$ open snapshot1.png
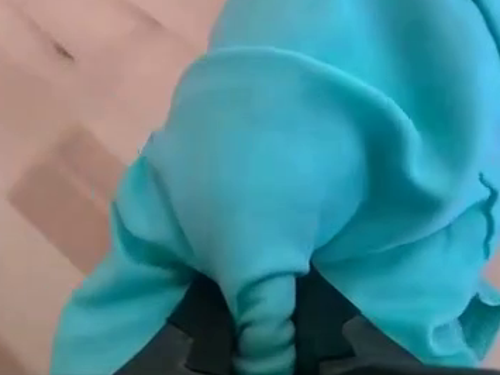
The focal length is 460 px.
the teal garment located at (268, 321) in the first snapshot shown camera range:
3 inches.
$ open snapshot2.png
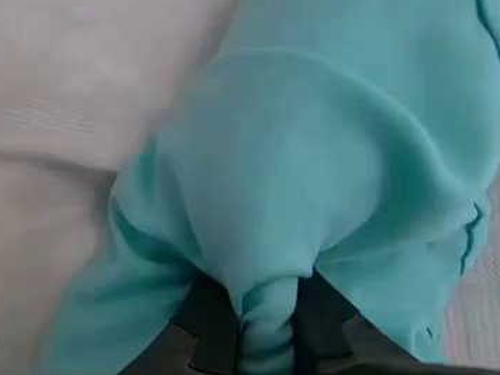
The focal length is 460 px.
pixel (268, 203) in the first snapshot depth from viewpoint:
3 inches.
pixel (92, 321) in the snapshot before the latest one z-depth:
4 inches.
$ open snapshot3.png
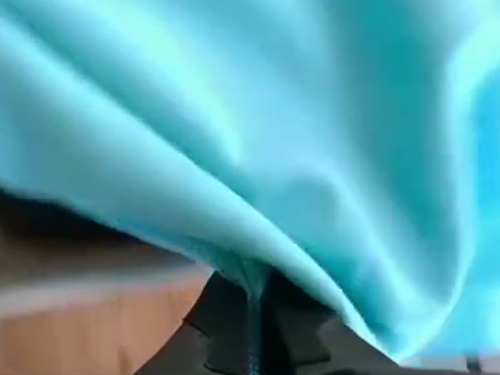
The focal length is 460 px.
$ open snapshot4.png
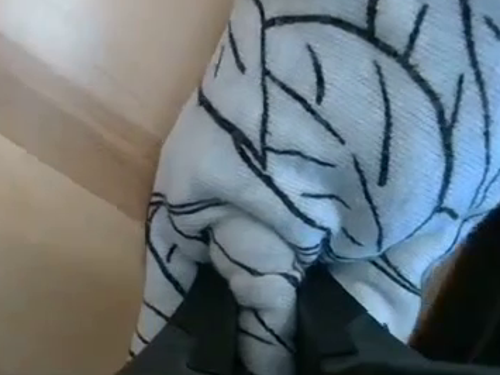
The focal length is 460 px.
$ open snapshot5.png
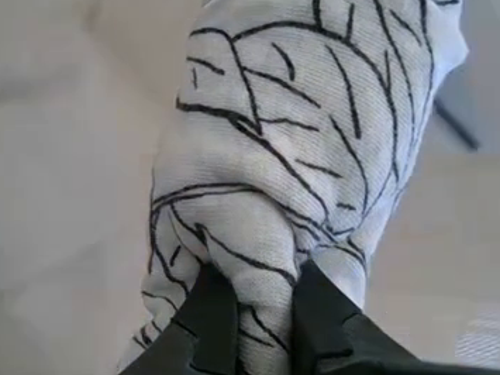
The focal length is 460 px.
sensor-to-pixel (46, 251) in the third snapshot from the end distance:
12 inches.
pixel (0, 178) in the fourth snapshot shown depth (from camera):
4 inches.
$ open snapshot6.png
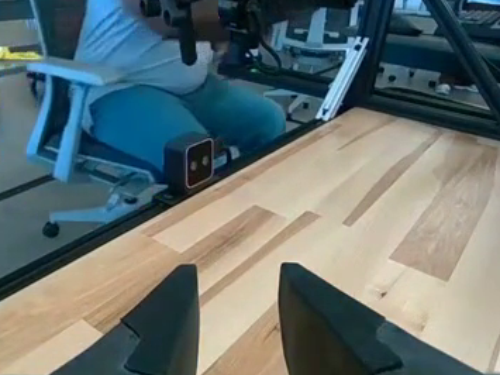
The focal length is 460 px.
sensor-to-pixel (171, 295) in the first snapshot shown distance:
4 inches.
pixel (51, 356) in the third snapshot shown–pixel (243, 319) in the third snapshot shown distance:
11 inches.
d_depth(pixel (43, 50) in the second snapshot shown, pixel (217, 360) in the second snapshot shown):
2 inches.
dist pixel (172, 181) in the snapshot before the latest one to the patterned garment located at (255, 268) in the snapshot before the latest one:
1 inch.
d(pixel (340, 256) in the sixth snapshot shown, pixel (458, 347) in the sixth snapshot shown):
4 inches.
